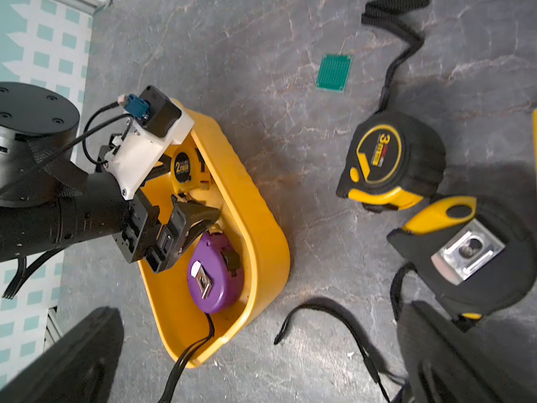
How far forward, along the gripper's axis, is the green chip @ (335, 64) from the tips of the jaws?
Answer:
The green chip @ (335, 64): 21.7 cm.
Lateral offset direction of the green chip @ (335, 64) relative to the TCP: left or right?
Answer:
Right.
